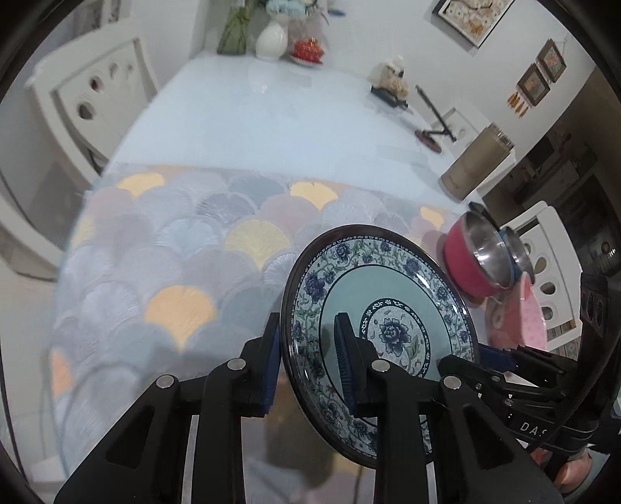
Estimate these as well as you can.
Find how much deeper the surface at (275, 125) is than the surface at (372, 291) in this image.
(1) 0.166 m (2) 0.681 m (3) 0.336 m (4) 0.082 m
=> 1
checking depth order, the fan-patterned placemat at (175, 271) or the beige tumbler at (474, 167) nearer the camera?
(1) the fan-patterned placemat (2) the beige tumbler
=> 1
What distance separates the blue-and-white floral plate at (388, 295) from the camera?
(1) 0.110 m (2) 0.166 m (3) 0.073 m
=> 2
How far does the camera sit from the surface at (170, 249)?
(1) 0.102 m (2) 0.177 m
=> 2
